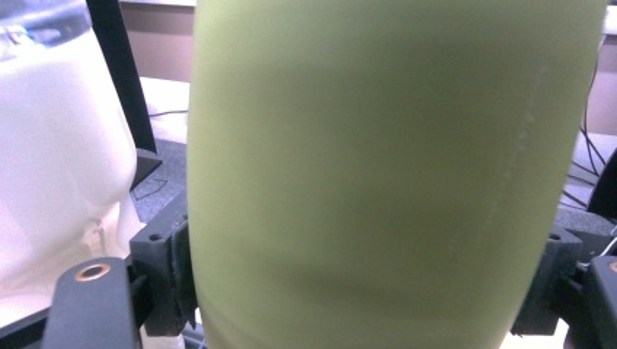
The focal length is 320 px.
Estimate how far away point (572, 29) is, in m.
0.04
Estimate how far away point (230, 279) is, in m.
0.06
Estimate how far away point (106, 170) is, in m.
0.10
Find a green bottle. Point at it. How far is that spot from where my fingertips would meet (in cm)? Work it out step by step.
Where the fingertips would meet: pixel (333, 192), depth ≈ 11.2 cm
Green bottle: pixel (386, 111), depth ≈ 4.4 cm
Forward = object depth − fingertip depth = 4.4 − 11.2 = -6.8 cm
Right of the fingertips ≈ 0.2 cm
Down from the fingertips ≈ -1.5 cm
Straight-line distance = √(forward² + right² + down²) = √((-6.8)² + 0.2² + (-1.5)²) = 7.0 cm
